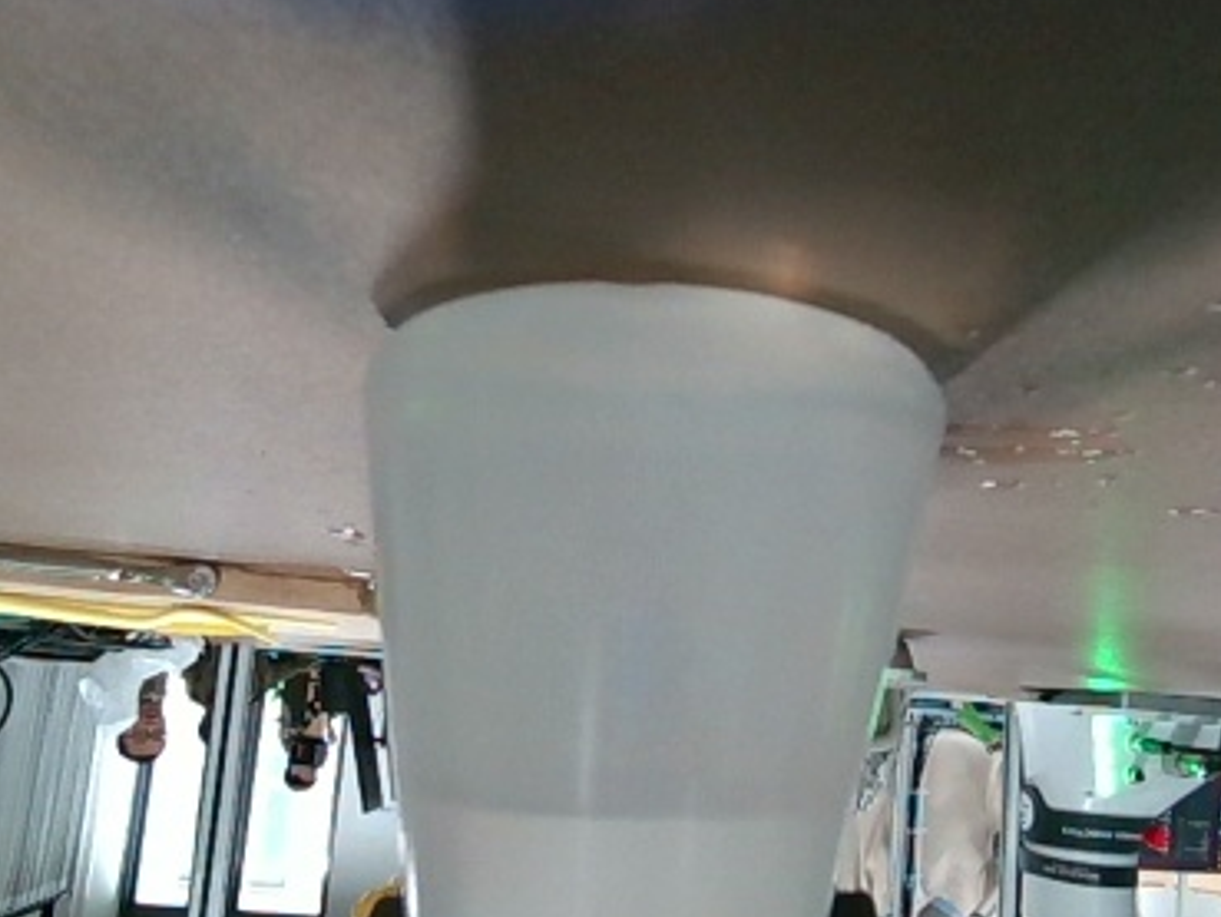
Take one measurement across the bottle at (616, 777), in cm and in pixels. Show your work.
Actual span ≈ 4.7 cm
Opposite edges: (395, 777), (855, 777)
Apparent span = 855 - 395 = 460 px
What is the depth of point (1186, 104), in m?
0.087
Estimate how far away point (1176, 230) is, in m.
0.108
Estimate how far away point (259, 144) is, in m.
0.105
